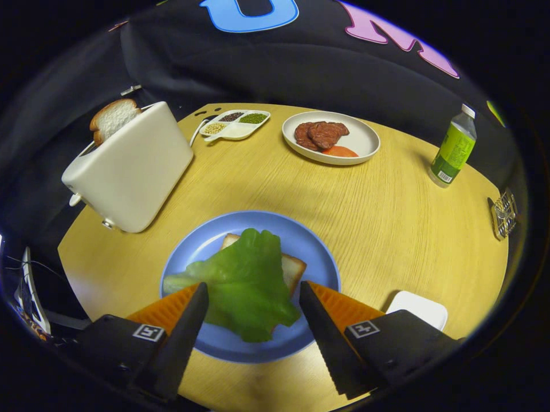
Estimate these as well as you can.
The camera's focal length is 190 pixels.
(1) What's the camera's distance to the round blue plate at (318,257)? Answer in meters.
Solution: I'd say 0.197 m.
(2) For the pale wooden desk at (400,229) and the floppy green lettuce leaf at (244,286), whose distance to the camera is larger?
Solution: That's the pale wooden desk.
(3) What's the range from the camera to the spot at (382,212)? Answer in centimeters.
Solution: About 24.6 cm from the camera.
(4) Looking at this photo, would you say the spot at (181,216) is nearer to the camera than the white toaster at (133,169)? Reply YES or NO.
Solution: NO.
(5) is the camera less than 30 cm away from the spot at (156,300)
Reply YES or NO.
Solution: YES.
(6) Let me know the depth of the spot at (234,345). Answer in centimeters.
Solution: The spot at (234,345) sits about 14.0 cm away.
